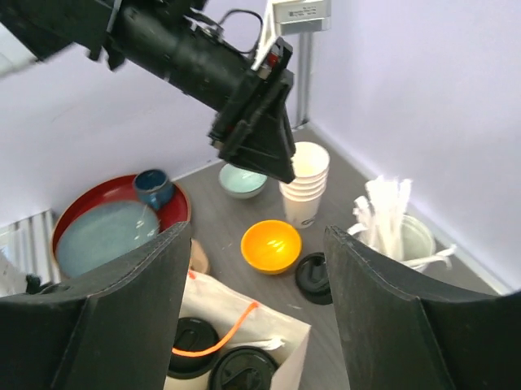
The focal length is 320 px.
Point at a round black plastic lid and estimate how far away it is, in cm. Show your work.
Position in the image: (312, 279)
Edges: (307, 255), (316, 303)
Size in pixels = sqrt((316 - 307)**2 + (303 - 255)**2) = 49 px
Real size ~ 8.5 cm
Depth = focal length * real size / size in pixels = 320 * 8.5 / 49 = 55.5 cm
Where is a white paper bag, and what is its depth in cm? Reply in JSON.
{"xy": [208, 301], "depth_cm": 37.4}
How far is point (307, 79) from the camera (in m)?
0.87
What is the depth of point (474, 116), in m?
0.52
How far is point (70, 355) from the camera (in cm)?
6.0
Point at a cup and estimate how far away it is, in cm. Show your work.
Position in the image: (155, 188)
Edges: (140, 174), (168, 202)
Size in pixels = sqrt((168 - 140)**2 + (202 - 174)**2) = 40 px
Real size ~ 9.3 cm
Depth = focal length * real size / size in pixels = 320 * 9.3 / 40 = 74.4 cm
